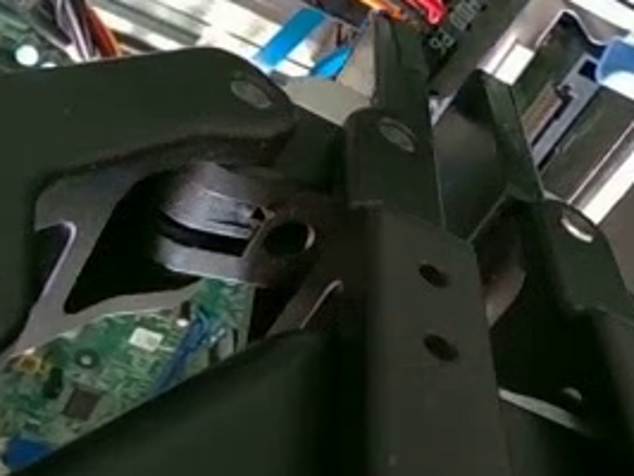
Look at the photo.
Question: Distance of the point at [158, 408] from the lens? Roughly is fine. Tell me briefly.
Answer: 3 inches.

Question: How far away does the point at [423, 453] sit from the point where this was shot? Roughly is fine. Answer in a sentence.
Answer: It's roughly 3 inches from the lens.

Question: Depth reading at the point at [577, 141]? Roughly is fine. Tell me briefly.
Answer: About 9 inches from the camera.

